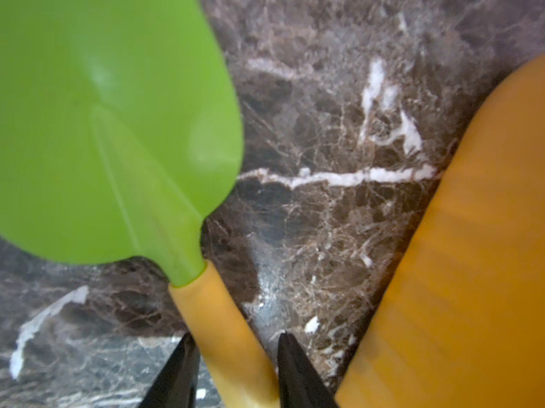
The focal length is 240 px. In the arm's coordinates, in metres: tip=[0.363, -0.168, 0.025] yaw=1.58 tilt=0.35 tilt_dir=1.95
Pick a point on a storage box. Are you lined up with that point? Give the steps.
Storage box: pixel (480, 257)
Spot straight below the gripper: (238, 345)
Offset right in the image: about 0.084 m
Offset up in the image: about 0.036 m
Image right, in the arm's axes = (cos(yaw), sin(yaw)) = (cos(1.58), sin(1.58)) = (-0.009, 1.000)
Image up, in the arm's axes = (-sin(yaw), cos(yaw)) = (-1.000, -0.009)
Move = offset right * image right + offset up * image up = 0.084 * (-0.009, 1.000) + 0.036 * (-1.000, -0.009) = (-0.037, 0.084) m
Goal = tip + move = (0.363, -0.168) + (-0.037, 0.084) = (0.326, -0.084) m
Distance to move = sqrt((-0.037)^2 + 0.084^2) = 0.092 m
Lined up (within 0.02 m)? 0.092 >= 0.02, so no
